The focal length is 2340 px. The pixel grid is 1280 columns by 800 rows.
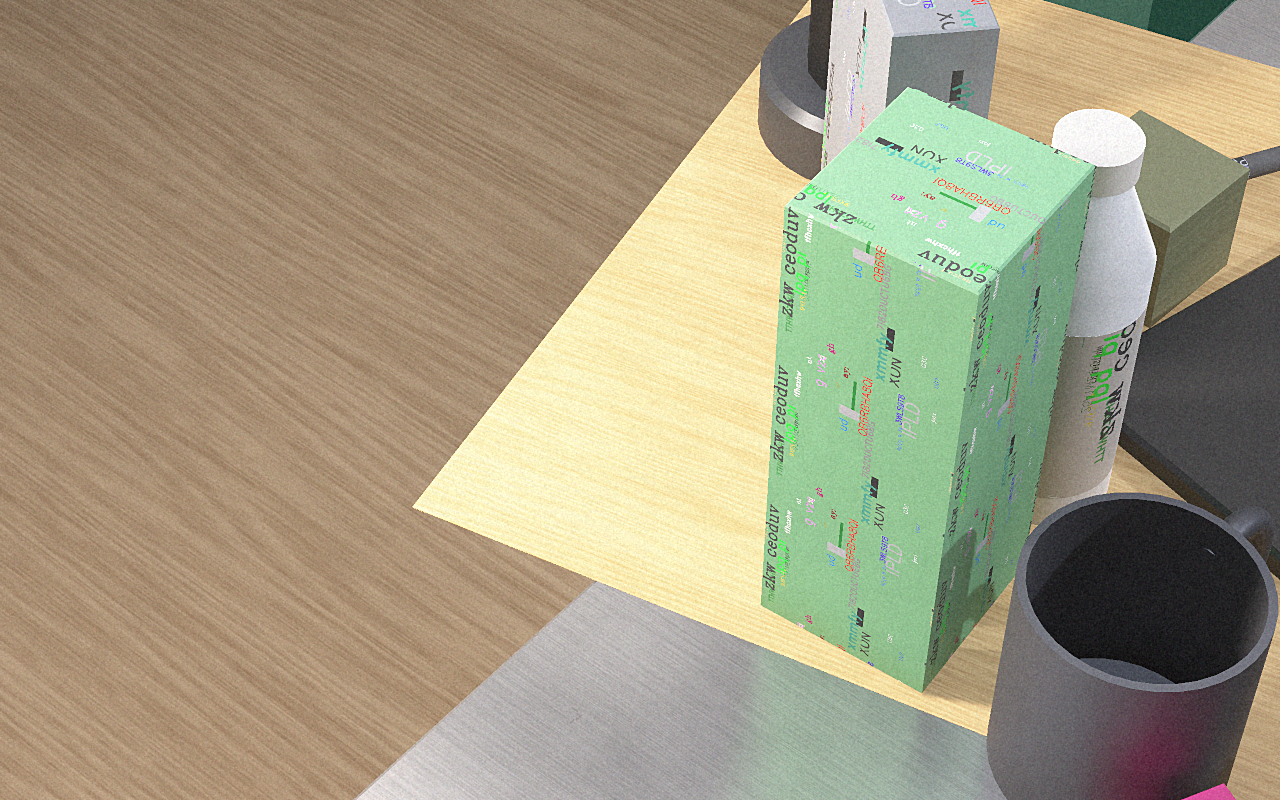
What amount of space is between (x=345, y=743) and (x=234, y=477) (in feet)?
0.990

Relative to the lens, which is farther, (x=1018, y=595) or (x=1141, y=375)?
(x=1141, y=375)

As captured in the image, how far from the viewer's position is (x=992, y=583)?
2.705 feet

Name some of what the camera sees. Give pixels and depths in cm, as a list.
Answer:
- box (916, 378): 71.3 cm

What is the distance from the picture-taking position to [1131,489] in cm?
87.7

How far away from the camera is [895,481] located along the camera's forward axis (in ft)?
2.456

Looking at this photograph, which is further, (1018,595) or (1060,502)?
(1060,502)

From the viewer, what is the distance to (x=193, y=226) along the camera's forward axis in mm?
2219

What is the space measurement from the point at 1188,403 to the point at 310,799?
40.49 inches

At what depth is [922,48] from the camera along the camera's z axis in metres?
0.785

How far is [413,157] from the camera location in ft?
7.517

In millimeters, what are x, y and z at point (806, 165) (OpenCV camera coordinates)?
(71, -99, 992)

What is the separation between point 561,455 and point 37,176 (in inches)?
59.36

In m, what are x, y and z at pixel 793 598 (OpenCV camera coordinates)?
(0.054, 0.070, 0.822)

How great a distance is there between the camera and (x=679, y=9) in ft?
8.077

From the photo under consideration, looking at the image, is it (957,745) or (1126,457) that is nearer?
(957,745)

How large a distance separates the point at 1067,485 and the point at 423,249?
1.405 metres

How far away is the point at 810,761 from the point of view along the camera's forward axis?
79.0 cm
